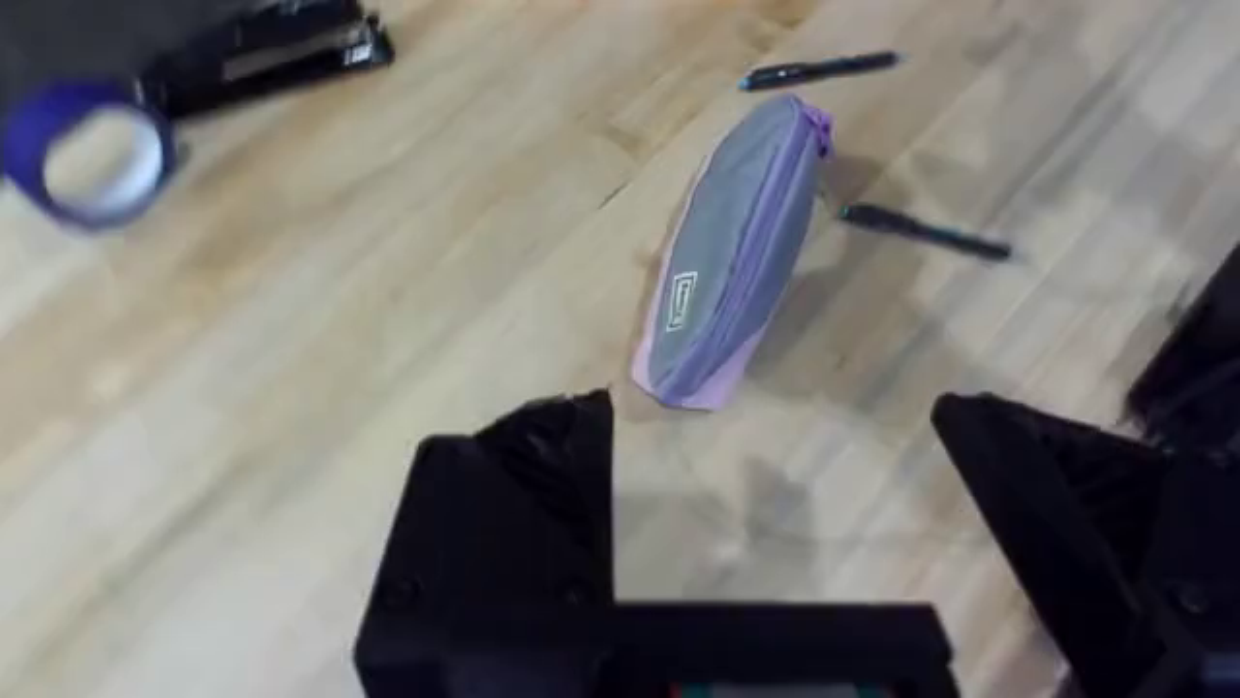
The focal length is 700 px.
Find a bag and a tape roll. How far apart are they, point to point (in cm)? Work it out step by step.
Bag: pixel (743, 229), depth ~ 43.4 cm
Tape roll: pixel (53, 115), depth ~ 42.8 cm
Gap in the image plane ~ 42.5 cm
Depth gap = 43.4 - 42.8 = 0.6 cm
Straight-line distance = sqrt(gap in the image plane**2 + depth gap**2) = sqrt(42.5**2 + 0.6**2) = 42.5 cm
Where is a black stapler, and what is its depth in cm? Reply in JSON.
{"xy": [299, 41], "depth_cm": 51.4}
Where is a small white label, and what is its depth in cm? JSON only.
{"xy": [686, 280], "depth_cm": 46.0}
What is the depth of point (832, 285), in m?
0.530
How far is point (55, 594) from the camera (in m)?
0.447
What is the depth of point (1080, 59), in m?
0.600
